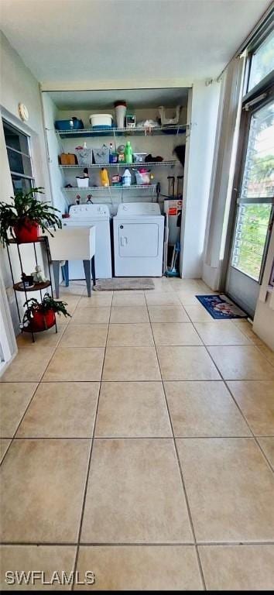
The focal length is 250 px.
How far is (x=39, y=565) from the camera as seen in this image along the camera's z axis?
0.77 meters

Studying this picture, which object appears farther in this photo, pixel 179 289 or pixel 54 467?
pixel 179 289

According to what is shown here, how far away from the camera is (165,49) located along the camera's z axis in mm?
2303

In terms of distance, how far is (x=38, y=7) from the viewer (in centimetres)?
176

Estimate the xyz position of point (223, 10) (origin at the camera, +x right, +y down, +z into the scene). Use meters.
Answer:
(0.63, -2.10, 1.83)

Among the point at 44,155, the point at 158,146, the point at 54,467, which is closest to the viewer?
the point at 54,467

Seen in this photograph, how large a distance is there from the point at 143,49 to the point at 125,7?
560 millimetres

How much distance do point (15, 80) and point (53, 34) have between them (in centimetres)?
52

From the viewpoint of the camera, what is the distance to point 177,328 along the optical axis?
7.24ft

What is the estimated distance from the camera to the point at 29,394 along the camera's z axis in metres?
1.45

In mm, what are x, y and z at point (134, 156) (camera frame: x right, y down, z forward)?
(-38, -1986, 3531)

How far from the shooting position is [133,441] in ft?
3.79

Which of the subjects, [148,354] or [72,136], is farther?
[72,136]

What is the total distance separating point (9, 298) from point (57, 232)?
1.09m

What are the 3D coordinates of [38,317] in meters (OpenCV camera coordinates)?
(-0.80, 0.16, 2.03)

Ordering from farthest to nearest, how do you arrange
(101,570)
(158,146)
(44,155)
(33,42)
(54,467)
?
(158,146), (44,155), (33,42), (54,467), (101,570)

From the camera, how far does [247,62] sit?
2.30 m

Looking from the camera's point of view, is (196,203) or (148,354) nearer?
(148,354)

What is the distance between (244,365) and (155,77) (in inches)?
127

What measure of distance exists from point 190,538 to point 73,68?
3.70 meters

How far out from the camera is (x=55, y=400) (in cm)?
140

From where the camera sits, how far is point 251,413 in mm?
1307

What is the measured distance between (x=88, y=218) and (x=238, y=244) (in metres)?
1.95
